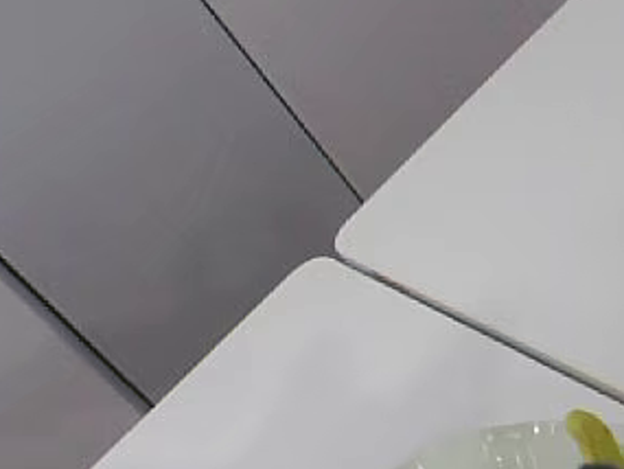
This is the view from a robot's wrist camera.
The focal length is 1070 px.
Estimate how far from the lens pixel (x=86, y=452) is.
roughly 1.48 m
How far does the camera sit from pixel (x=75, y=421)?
roughly 1.46 m
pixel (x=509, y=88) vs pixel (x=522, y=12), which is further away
pixel (x=522, y=12)
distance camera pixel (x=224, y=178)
roughly 1.49 m
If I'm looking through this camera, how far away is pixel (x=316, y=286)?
roughly 0.88 m
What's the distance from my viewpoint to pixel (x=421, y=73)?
roughly 1.57 m
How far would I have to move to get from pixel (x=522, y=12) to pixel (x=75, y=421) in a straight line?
roughly 0.87 m
